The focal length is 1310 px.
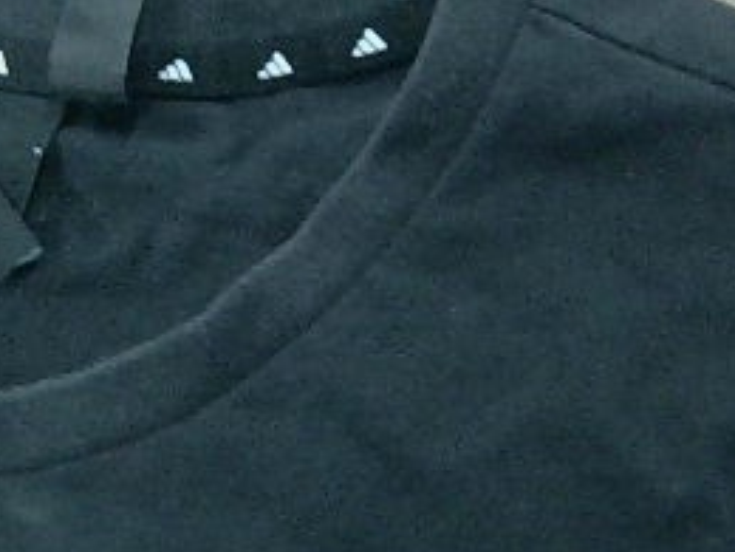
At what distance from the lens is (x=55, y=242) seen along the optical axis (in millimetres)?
250

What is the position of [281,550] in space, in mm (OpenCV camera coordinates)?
(-15, 47, 225)

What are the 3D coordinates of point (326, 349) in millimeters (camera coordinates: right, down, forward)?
(-7, 13, 233)

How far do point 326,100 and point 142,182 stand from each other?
3.9 cm

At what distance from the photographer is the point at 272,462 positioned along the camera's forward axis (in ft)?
0.753

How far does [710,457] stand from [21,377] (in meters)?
0.125

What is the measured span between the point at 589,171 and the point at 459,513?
2.55 inches

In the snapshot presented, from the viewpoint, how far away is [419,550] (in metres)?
0.221

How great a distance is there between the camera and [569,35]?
0.781ft

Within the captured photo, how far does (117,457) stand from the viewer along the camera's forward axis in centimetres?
23.4

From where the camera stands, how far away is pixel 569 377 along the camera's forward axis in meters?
0.227

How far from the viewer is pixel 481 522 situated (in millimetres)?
221

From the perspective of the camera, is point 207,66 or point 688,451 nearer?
point 688,451

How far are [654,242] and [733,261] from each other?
14 millimetres

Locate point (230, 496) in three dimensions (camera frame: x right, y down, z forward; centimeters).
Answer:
(-2.4, 3.9, 22.9)

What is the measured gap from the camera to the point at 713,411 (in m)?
0.222

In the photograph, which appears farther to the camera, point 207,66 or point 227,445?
point 207,66

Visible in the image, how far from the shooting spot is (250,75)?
0.253 metres

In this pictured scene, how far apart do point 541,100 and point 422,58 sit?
0.023 metres

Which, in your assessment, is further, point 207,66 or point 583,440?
point 207,66
